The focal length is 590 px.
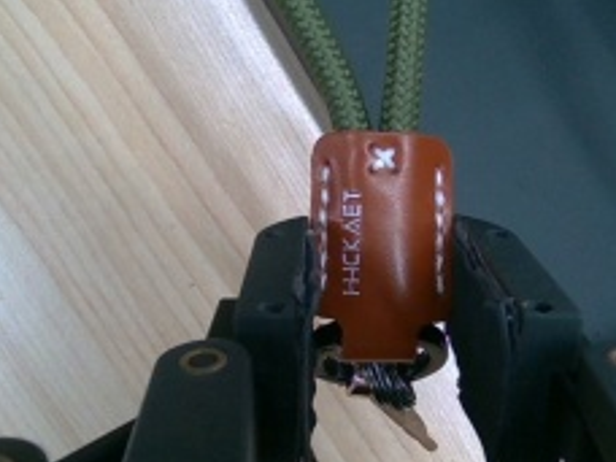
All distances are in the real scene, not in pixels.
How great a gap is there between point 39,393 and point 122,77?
0.126m

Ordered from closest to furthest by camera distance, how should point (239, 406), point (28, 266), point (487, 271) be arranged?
point (239, 406), point (487, 271), point (28, 266)

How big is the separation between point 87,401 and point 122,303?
0.039 metres

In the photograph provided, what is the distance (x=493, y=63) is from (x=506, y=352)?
188mm

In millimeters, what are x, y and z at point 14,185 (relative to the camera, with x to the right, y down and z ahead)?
(-113, -18, 230)

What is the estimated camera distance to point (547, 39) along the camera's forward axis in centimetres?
23.6

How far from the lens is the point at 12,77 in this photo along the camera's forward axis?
23.2cm

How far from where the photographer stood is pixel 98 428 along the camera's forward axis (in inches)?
8.95

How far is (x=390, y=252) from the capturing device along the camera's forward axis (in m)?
0.093

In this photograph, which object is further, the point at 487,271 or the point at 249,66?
the point at 249,66

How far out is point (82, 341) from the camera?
0.750 feet

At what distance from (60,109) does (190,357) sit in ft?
0.626

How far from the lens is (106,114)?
9.13 inches

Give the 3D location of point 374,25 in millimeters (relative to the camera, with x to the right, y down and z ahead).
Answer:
(27, -83, 235)

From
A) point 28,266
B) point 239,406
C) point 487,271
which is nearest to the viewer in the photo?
point 239,406

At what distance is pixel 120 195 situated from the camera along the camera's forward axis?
9.09 inches

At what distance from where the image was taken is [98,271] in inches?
9.04

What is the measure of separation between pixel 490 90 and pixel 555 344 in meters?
0.182

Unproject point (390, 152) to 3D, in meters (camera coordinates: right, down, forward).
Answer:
(0.013, -0.012, 0.093)

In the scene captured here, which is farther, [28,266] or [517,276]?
[28,266]

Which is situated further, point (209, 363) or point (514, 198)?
point (514, 198)

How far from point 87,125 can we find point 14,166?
32mm

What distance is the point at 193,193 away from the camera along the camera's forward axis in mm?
231
